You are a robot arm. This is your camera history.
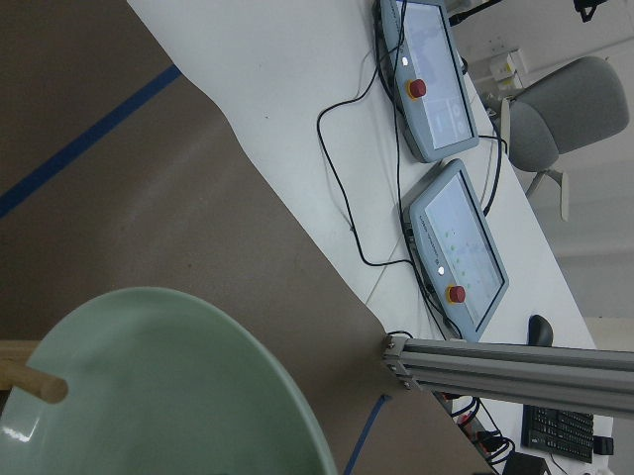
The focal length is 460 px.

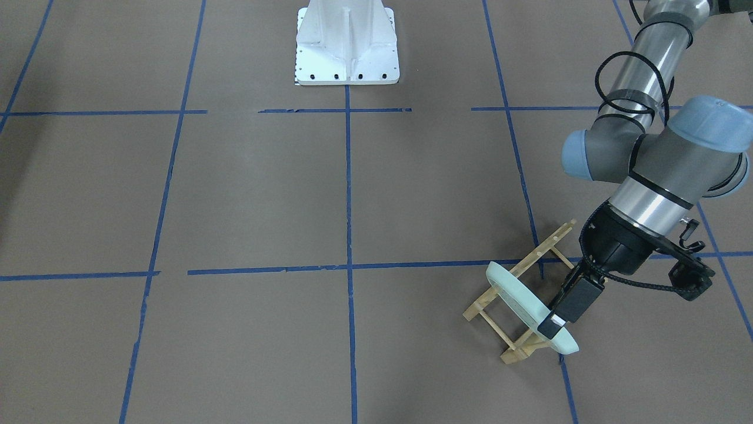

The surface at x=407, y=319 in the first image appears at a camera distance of 75.5 centimetres.
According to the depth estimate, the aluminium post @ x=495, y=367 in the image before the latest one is 43.7 centimetres from the camera.
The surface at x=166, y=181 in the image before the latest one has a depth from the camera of 37.0 centimetres.
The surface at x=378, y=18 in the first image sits 76.7 centimetres from the camera.
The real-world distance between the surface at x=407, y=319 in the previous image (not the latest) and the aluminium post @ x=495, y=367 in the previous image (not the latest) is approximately 31.9 centimetres.
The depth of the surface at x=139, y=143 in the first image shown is 35.7 centimetres.
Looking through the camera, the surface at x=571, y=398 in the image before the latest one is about 41.2 centimetres away.
